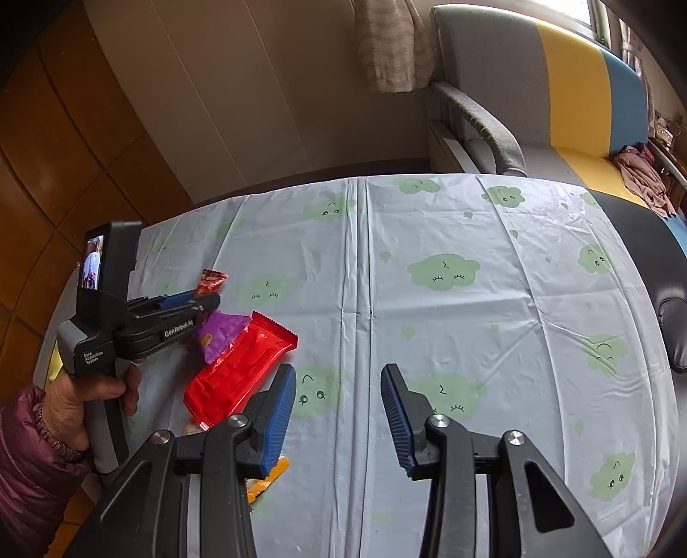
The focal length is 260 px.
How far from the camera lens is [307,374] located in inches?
8.48

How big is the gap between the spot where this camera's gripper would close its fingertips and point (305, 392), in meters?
0.092

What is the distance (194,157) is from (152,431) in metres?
1.454

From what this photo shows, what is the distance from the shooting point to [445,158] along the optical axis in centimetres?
80.1

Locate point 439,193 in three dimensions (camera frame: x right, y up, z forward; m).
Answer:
(0.130, 0.135, 0.299)

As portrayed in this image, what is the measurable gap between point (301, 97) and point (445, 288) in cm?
113.3

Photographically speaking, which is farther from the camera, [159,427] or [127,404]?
[159,427]

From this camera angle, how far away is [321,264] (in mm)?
276

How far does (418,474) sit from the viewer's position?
0.201 ft

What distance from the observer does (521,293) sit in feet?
0.678

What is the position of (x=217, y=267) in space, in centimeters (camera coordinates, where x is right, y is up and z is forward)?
(-15.4, 4.2, 31.4)

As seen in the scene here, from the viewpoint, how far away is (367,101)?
899 millimetres

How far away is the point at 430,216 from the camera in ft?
0.921

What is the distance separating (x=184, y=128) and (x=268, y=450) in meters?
1.527

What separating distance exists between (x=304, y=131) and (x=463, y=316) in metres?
1.196

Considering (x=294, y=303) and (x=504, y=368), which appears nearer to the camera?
(x=504, y=368)

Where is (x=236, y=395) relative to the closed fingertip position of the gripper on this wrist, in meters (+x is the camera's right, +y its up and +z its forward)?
(-0.079, -0.037, 0.056)

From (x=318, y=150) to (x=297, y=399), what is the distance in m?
1.242

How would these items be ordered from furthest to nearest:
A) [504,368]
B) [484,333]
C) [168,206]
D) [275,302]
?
[168,206], [275,302], [484,333], [504,368]

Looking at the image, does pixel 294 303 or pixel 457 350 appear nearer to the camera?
pixel 457 350

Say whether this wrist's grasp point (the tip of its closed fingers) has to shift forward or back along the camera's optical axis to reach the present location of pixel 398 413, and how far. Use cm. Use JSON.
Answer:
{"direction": "back", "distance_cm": 4.8}

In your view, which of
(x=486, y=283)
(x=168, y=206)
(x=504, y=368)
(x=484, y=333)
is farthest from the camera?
(x=168, y=206)

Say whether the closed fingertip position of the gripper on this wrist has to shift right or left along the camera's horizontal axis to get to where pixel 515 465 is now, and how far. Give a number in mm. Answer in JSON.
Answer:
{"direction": "right", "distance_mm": 47}

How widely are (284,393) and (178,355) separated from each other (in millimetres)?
222

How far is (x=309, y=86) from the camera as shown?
850mm

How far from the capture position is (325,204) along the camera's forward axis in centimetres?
33.2

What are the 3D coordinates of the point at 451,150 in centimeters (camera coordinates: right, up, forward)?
(37.6, 49.2, 70.6)
